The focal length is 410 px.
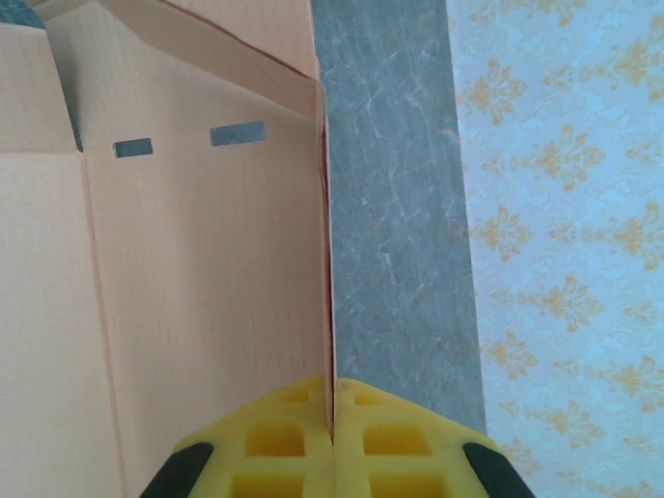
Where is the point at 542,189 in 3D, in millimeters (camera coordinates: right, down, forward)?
(199, -54, 389)

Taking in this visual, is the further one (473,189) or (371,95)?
(473,189)

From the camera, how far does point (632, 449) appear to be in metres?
0.405

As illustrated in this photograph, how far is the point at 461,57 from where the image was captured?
15.78 inches

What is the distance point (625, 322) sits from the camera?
14.80 inches

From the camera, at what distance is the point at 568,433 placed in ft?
1.457

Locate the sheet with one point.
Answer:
[197,291]

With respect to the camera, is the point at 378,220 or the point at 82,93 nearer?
the point at 82,93

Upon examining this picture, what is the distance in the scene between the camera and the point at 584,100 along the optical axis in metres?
0.346

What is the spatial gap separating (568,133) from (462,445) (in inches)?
14.83

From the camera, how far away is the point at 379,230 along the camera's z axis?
325mm

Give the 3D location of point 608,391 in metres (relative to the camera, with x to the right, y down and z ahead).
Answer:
(0.274, 0.147, 0.403)

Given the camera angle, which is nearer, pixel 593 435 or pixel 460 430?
pixel 460 430

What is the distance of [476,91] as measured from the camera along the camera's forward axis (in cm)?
40.2

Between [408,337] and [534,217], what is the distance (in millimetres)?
177

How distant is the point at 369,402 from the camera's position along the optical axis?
3.11 inches

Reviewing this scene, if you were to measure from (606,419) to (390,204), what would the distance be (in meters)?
0.325

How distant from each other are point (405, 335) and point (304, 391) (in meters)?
0.289
